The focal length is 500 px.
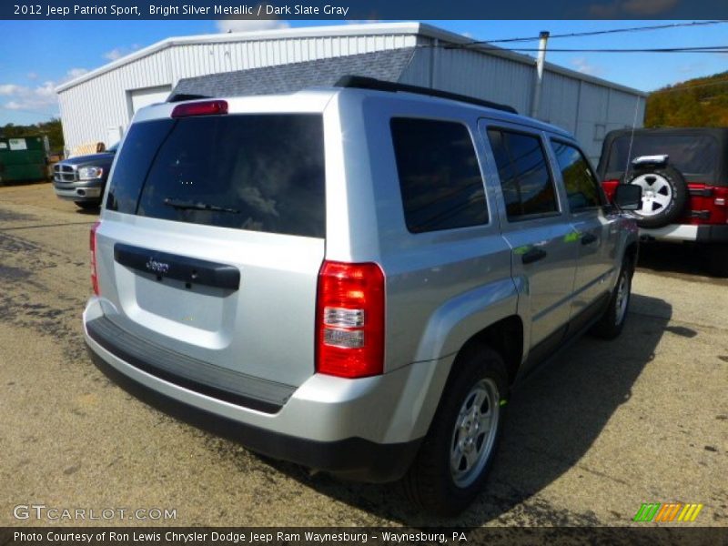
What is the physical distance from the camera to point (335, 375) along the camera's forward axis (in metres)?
1.76

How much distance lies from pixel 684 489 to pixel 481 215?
5.76 feet

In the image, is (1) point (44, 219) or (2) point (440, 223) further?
(1) point (44, 219)

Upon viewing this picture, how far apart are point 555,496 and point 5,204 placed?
17.6 m

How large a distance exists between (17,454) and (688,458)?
145 inches

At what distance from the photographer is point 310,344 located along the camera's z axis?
5.82 ft

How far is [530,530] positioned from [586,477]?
577 millimetres

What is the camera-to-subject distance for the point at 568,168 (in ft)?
11.1

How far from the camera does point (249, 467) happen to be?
2.64 metres

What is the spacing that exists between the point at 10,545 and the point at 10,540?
3 centimetres

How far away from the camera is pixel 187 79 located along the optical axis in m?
18.8

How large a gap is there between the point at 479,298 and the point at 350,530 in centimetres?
117

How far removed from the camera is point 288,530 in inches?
87.2

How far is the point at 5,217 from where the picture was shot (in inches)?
480

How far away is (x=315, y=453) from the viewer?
178 cm

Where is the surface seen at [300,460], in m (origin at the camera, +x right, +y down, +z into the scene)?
(-0.23, 0.67, 1.81)

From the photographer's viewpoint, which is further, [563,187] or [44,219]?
[44,219]

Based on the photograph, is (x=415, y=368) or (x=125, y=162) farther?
(x=125, y=162)

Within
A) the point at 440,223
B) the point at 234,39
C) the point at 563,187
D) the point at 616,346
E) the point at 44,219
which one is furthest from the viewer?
the point at 234,39

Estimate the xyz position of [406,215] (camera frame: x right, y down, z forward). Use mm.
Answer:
(161, -219, 1917)

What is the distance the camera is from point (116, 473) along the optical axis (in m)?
2.56

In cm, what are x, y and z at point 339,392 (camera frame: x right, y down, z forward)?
(-8, 41, 174)

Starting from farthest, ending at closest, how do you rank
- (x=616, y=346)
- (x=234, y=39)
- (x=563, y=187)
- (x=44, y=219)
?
1. (x=234, y=39)
2. (x=44, y=219)
3. (x=616, y=346)
4. (x=563, y=187)
